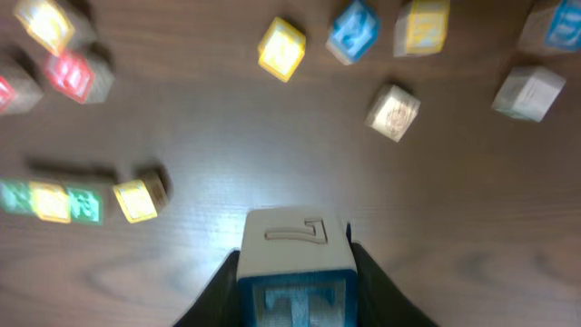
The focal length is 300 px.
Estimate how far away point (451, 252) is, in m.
0.319
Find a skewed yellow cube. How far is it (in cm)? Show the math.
Pixel: (281, 48)
Opposite edges: (268, 71), (294, 28)
Size in the image = sqrt((294 - 268)^2 + (71 - 28)^2) = 50 px
Actual size: about 3.9 cm
Depth = focal length * actual size / size in the image = 300 * 3.9 / 50 = 23.4 cm
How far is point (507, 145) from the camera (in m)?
0.289
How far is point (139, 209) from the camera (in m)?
0.270
